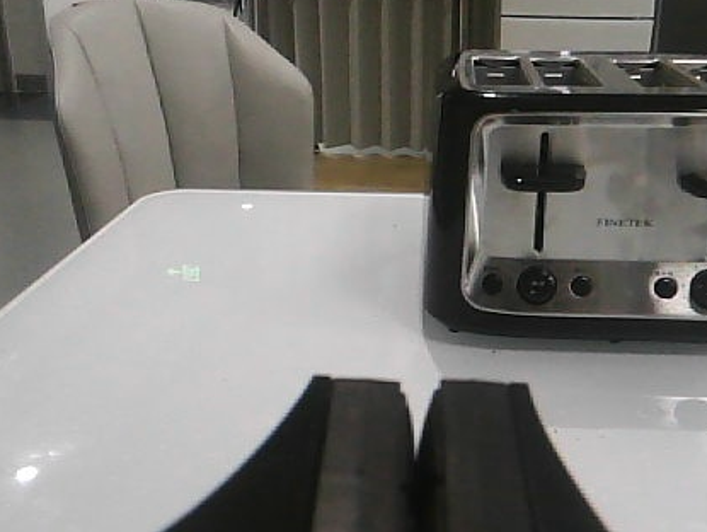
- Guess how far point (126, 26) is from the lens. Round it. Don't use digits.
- Five feet
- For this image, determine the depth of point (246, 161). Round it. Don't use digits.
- Six feet
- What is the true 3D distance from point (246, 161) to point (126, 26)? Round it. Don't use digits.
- One foot
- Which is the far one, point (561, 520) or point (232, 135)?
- Point (232, 135)
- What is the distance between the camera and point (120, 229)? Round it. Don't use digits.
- Three feet
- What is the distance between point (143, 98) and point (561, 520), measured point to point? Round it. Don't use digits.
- Five feet
